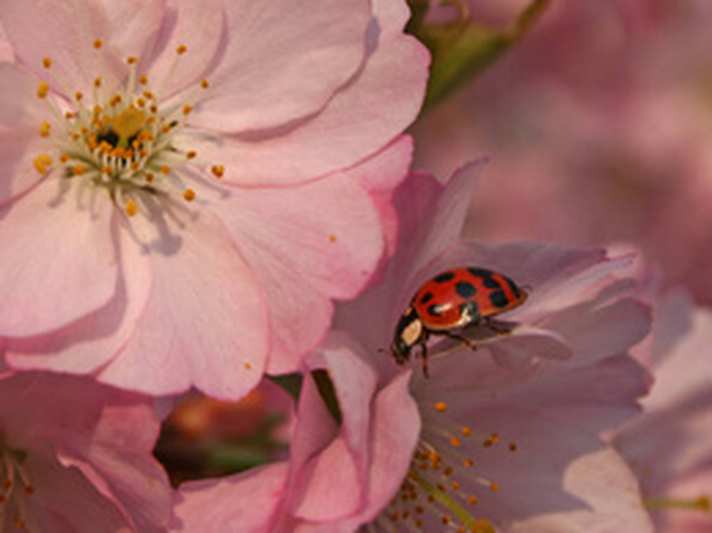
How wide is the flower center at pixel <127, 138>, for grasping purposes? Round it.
Approx. 1 cm.
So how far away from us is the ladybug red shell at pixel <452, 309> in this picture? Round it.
Approx. 10 cm.
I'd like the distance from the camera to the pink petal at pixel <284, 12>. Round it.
Approx. 11 cm.
